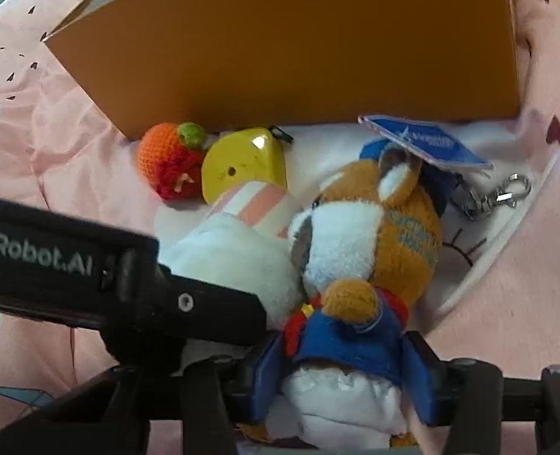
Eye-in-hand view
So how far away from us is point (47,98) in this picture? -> Depth: 44.4 centimetres.
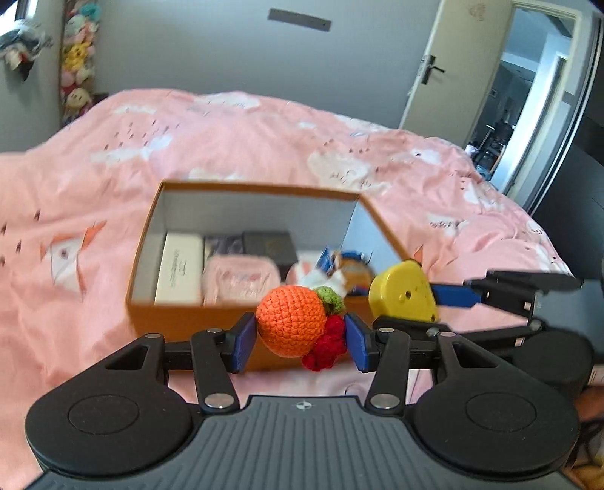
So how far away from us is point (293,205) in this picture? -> Depth: 41.7 centimetres.
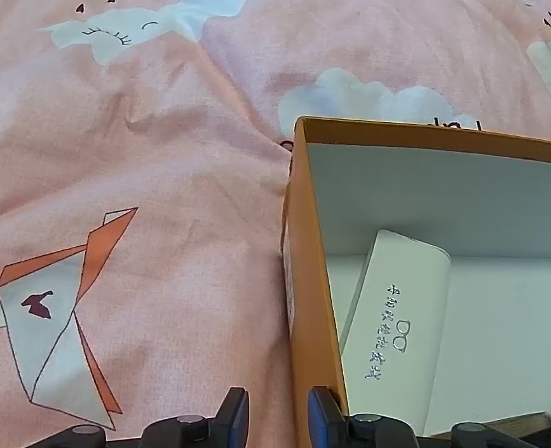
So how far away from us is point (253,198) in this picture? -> Depth: 32.0 centimetres.
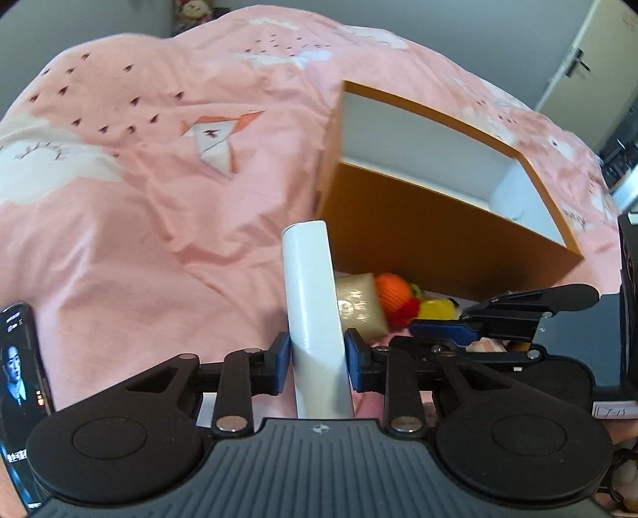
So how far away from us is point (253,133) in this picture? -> Depth: 35.5 centimetres.
